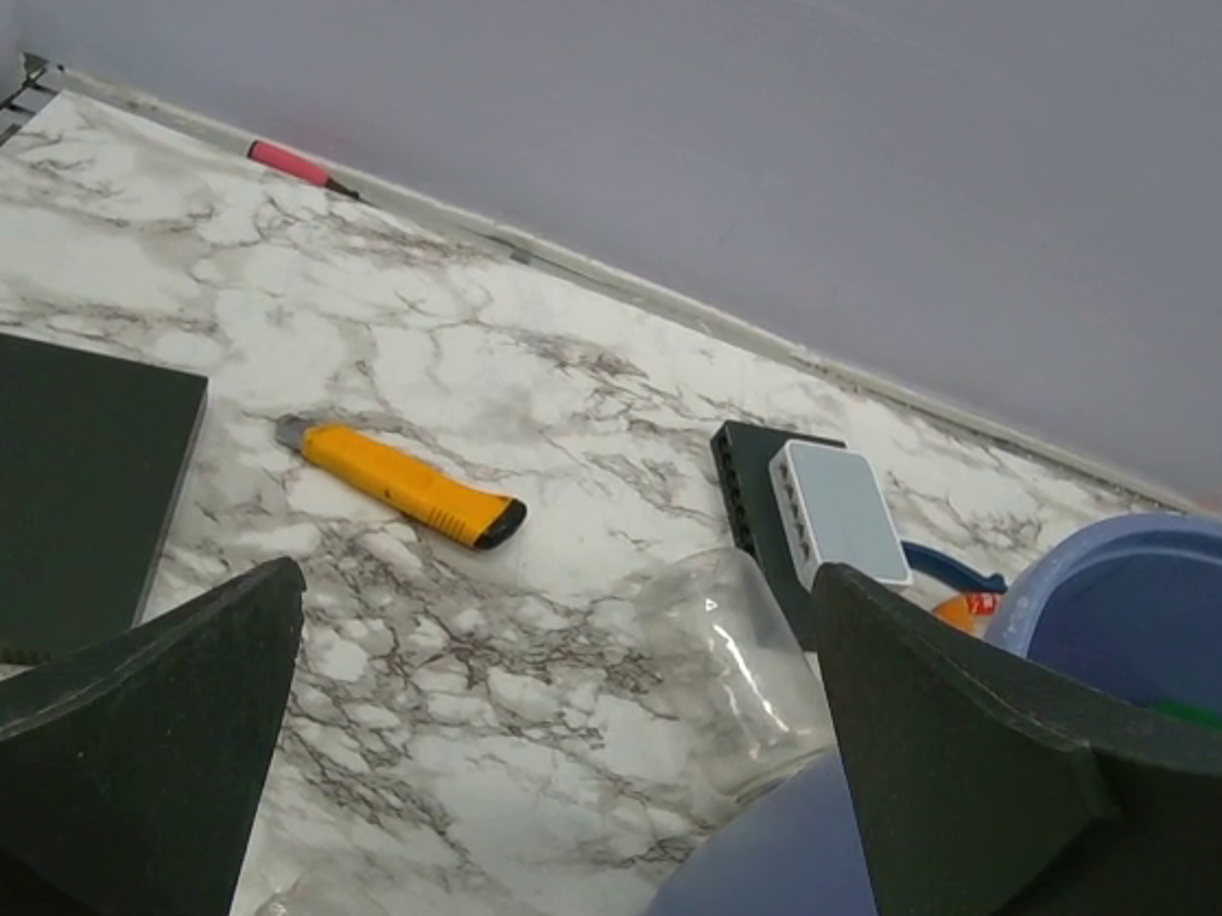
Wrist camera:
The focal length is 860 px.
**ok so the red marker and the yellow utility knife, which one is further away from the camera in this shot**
the red marker

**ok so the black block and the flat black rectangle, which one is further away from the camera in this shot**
the black block

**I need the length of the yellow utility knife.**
14.2 centimetres

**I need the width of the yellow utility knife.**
3.0 centimetres

